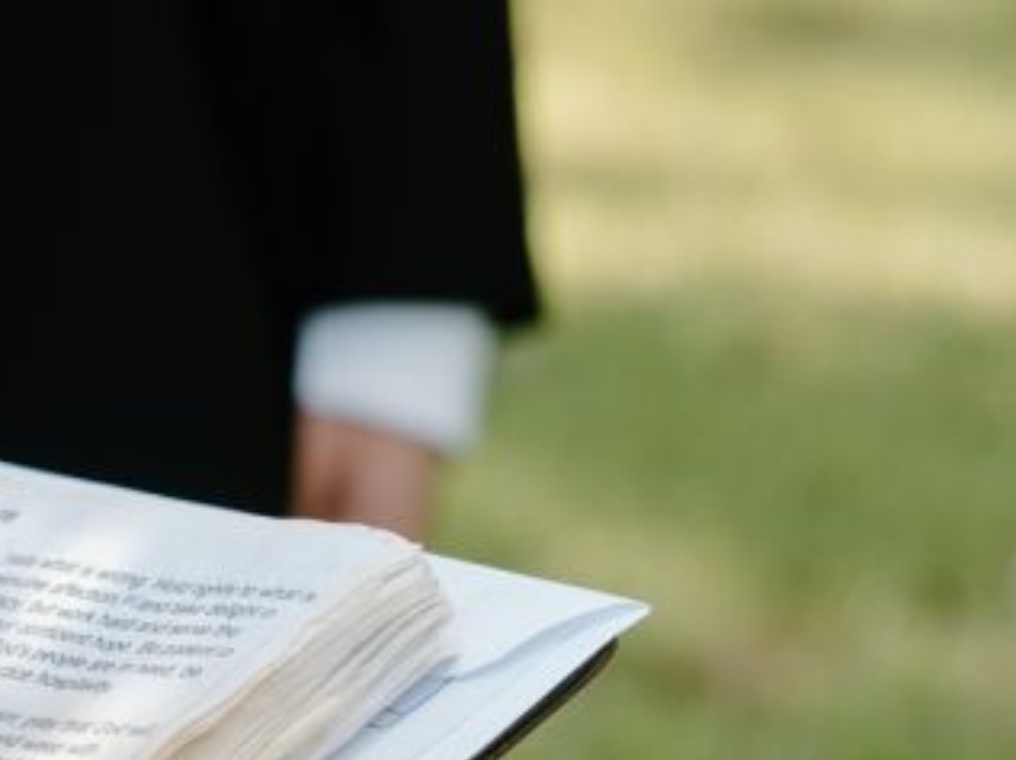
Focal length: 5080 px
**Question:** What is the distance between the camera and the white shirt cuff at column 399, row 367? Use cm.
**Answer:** around 182 centimetres

